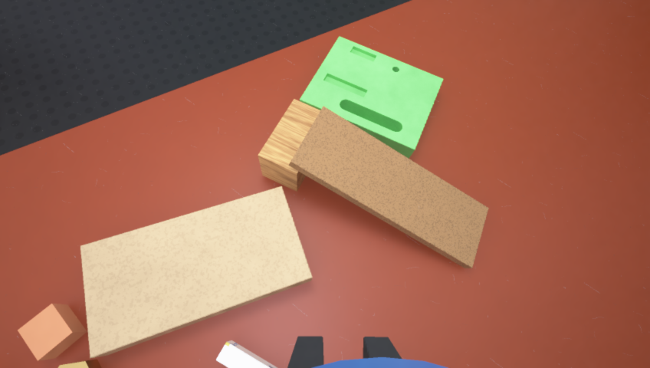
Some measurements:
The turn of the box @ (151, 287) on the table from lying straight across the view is 20°.
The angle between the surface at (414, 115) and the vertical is 90°.
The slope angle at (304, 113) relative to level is 0°.
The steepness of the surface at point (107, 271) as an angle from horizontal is 0°.
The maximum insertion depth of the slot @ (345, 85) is 6 mm.
